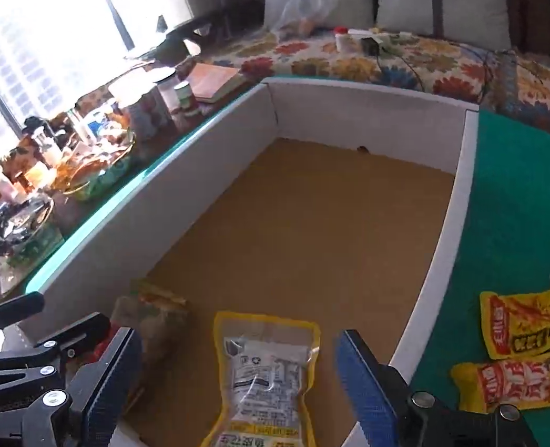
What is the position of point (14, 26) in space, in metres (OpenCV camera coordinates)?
(-1.922, -1.616, 1.544)

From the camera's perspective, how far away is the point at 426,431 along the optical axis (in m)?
0.060

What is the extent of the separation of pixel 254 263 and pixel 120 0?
9.406ft

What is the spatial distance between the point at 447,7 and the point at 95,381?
52.60 inches

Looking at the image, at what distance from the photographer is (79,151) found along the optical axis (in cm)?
67.6

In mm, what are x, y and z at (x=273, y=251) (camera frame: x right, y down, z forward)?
(-1, 31, 361)

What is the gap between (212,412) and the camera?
9.66 inches

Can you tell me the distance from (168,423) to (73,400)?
22.5 centimetres

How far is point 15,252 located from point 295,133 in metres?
0.598

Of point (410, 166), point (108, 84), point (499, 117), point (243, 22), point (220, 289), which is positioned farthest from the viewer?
point (243, 22)

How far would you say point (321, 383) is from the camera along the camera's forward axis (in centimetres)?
24.7

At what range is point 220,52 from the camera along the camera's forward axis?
1.284 meters

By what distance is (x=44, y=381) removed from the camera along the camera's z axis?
4.38 inches

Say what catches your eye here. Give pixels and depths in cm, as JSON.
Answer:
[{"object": "peanut pouch", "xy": [261, 399], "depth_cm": 22.5}]

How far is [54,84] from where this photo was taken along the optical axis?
205.0cm

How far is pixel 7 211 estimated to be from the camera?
56.8cm

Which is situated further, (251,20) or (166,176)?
(251,20)

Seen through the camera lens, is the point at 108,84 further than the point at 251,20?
No
